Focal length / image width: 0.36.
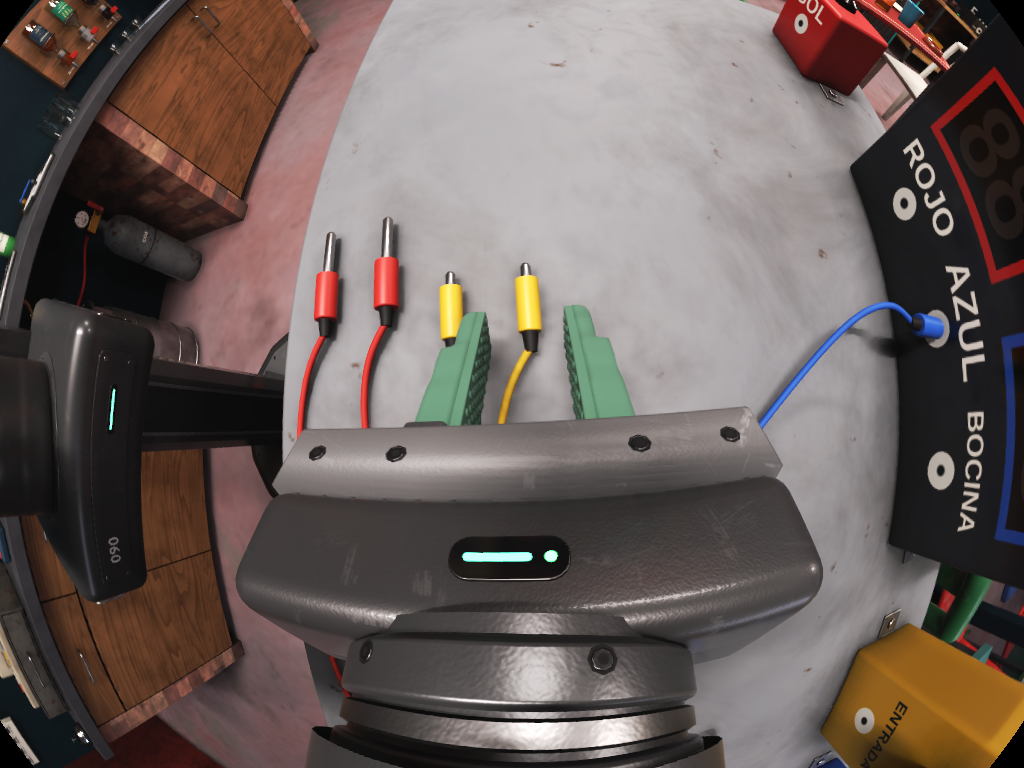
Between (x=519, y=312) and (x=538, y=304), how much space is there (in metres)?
0.010

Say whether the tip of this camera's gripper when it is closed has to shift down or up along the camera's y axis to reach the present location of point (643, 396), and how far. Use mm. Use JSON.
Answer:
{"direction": "down", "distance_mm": 31}

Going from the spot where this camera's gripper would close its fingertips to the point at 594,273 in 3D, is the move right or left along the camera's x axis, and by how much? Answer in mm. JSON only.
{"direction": "right", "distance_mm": 38}

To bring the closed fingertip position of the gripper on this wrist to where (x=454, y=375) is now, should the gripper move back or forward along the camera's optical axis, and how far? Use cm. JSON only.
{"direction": "back", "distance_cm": 4.3}

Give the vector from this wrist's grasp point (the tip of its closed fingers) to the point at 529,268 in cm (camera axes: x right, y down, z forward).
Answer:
(0.3, -3.5, 2.2)

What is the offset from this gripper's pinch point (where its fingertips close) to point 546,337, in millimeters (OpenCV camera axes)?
(11, 1, 26)

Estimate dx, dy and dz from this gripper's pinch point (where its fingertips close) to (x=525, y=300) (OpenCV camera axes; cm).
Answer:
(0.0, -1.6, 1.6)

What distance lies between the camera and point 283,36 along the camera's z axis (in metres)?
1.004

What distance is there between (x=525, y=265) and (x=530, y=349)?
44mm

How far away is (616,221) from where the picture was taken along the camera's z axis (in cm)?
19.0

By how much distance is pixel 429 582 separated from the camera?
5.0 centimetres

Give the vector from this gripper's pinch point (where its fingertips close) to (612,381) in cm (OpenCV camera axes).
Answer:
(2.4, 2.4, -5.4)

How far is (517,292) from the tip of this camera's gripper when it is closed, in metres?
0.029

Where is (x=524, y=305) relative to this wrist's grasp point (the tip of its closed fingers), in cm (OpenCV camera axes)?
(0.0, -1.4, 1.6)

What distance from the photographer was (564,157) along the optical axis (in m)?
0.196

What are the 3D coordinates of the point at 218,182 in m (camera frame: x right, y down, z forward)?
(-1.171, -0.804, 0.987)

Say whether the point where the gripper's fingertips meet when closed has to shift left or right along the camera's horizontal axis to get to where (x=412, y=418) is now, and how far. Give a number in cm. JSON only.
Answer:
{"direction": "left", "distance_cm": 5.9}

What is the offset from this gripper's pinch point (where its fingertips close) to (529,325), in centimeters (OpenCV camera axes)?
(0.2, -0.3, 1.5)

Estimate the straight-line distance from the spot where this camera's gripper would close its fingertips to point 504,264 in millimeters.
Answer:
52
